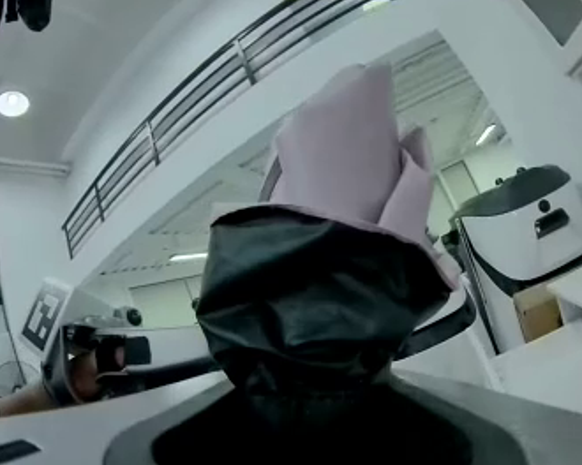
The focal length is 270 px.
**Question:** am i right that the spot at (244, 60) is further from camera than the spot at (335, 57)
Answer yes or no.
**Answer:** yes

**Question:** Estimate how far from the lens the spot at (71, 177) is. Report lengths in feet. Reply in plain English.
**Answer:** The estimated depth of the spot at (71, 177) from the camera is 13.6 feet.

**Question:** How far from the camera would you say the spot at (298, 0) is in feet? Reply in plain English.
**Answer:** Measured from the camera, the spot at (298, 0) is 7.5 feet away.

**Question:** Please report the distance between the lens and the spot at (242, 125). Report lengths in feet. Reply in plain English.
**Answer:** The spot at (242, 125) lies at roughly 7.7 feet from the camera.

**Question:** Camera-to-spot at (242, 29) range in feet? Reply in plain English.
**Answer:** Measured from the camera, the spot at (242, 29) is 8.5 feet away.

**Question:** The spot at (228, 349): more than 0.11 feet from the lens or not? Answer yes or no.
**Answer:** yes

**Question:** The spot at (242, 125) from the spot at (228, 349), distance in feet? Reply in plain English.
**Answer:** Measured in 3D, the distance from the spot at (242, 125) to the spot at (228, 349) is 8.3 feet.

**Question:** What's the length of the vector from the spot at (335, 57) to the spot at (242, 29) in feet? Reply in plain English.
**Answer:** A straight line from the spot at (335, 57) to the spot at (242, 29) would be 4.6 feet long.

